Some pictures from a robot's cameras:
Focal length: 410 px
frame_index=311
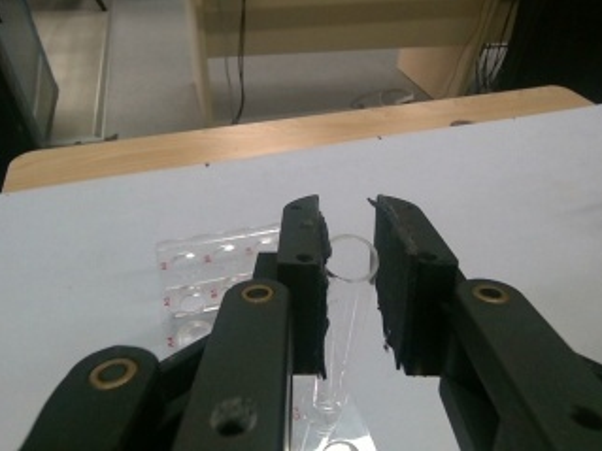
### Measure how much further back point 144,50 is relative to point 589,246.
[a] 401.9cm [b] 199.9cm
b

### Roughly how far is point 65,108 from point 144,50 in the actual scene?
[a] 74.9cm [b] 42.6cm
a

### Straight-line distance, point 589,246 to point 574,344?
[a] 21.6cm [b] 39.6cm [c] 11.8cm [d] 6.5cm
c

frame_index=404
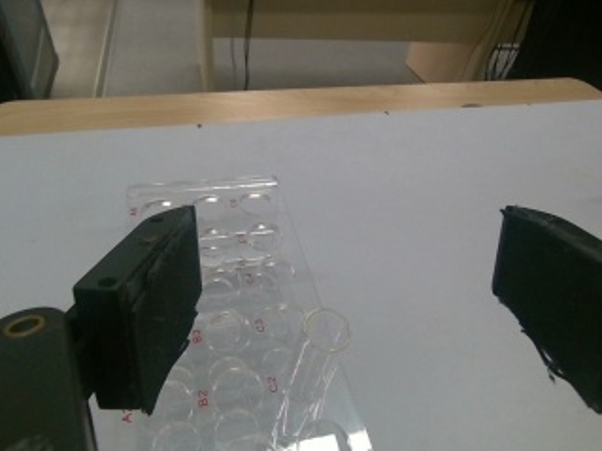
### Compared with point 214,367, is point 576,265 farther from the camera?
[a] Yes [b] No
b

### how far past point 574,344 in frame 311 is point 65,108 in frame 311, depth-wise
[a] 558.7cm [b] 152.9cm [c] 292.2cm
b

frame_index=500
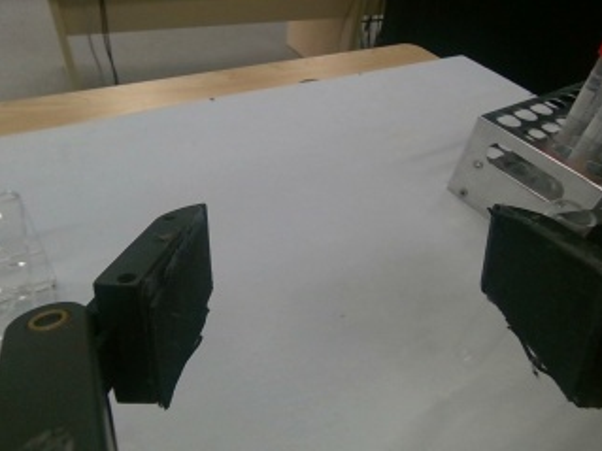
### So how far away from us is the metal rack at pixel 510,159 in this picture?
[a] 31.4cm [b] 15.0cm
a

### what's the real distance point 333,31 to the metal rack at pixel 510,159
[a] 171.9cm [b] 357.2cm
a

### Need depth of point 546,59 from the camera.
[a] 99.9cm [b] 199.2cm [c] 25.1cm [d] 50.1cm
a

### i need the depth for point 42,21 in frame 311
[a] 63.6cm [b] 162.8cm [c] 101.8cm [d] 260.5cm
d

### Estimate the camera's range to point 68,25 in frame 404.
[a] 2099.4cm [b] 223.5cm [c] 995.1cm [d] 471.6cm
b

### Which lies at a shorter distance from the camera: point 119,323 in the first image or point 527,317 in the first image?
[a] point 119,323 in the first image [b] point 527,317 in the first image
b

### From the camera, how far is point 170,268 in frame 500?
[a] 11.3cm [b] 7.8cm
b

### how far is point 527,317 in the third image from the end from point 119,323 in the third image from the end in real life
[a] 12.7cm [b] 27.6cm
b

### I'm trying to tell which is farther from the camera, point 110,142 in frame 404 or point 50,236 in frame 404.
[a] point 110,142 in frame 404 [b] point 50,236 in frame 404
a

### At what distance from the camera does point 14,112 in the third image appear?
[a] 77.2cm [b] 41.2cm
b

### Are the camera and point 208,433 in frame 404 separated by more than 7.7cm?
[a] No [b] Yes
b

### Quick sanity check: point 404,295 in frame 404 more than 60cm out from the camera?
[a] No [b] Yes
a

